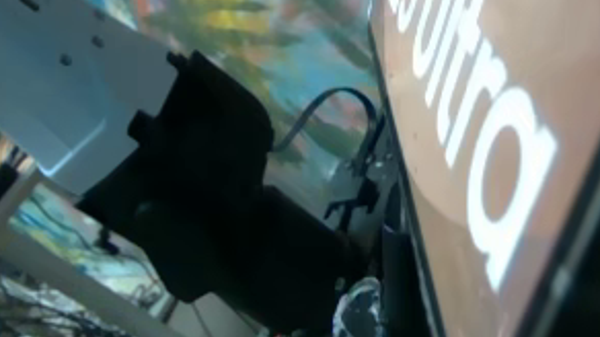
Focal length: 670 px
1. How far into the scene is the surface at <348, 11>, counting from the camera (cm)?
108.3cm
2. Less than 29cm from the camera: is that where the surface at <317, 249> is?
nope
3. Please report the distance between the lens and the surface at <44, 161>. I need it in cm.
29.0cm
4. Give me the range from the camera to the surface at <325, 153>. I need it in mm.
1457mm
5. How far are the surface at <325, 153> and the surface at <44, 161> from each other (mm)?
1179mm
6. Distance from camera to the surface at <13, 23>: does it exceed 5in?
yep
